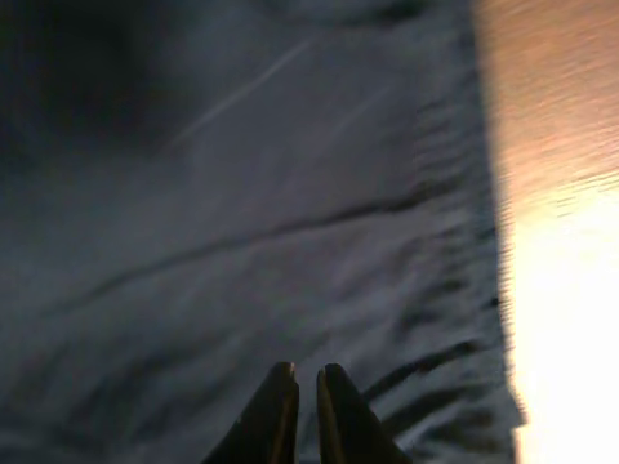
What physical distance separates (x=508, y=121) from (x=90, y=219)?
7.31 inches

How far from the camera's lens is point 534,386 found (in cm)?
20.3

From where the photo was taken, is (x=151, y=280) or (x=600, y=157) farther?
(x=151, y=280)

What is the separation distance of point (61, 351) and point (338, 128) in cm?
19.6

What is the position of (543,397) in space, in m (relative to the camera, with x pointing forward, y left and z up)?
(0.205, -0.115, -0.082)

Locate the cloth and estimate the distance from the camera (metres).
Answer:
[155,258], 0.200 metres

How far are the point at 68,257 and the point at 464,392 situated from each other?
0.684ft

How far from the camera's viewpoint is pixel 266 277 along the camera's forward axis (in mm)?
197

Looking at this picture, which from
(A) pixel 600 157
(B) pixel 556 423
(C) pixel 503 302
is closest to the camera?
(A) pixel 600 157

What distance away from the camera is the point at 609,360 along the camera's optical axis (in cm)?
19.3

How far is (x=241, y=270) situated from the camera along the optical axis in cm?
19.7

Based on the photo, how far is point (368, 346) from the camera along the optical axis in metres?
0.206

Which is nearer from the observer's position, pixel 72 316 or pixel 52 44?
pixel 52 44

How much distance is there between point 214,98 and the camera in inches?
6.56

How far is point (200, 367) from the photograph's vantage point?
0.224 m

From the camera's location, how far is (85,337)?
225mm

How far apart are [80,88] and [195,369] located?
14.8 cm

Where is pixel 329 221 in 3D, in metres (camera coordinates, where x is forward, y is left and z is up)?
(0.182, -0.009, 0.005)
